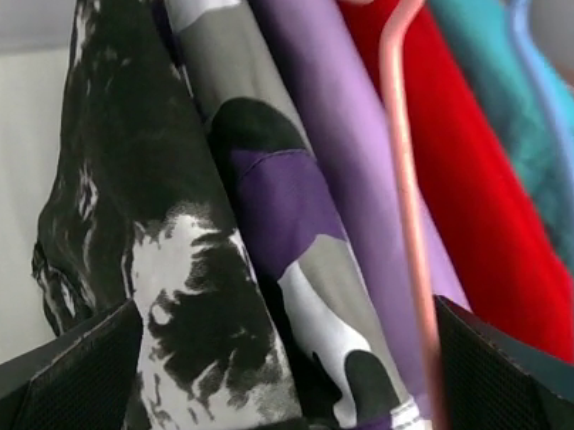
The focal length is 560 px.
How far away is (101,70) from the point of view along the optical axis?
0.246 m

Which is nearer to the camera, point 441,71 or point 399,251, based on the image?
point 399,251

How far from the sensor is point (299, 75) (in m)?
0.255

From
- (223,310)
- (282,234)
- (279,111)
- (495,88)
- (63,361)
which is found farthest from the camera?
(495,88)

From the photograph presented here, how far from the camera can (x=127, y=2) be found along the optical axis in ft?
0.816

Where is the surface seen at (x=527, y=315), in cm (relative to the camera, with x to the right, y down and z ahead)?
(10.7, 4.5, 24.3)

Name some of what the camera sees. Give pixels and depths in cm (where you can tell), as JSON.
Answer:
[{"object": "pink hanger", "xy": [411, 182]}, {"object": "speckled trousers", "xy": [162, 310], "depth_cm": 20.4}]

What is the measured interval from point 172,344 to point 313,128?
11.3 centimetres

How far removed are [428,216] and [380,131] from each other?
0.141ft

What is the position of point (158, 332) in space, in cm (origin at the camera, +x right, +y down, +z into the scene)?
(-4.8, 4.4, 20.5)

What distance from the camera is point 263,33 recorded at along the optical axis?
269 millimetres

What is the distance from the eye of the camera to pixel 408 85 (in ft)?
0.909

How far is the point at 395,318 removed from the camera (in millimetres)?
231

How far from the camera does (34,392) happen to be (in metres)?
0.087

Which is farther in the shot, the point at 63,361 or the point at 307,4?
the point at 307,4

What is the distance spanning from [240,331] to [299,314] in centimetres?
2.7

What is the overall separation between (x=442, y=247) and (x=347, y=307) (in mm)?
63

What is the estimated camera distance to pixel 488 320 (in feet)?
0.826
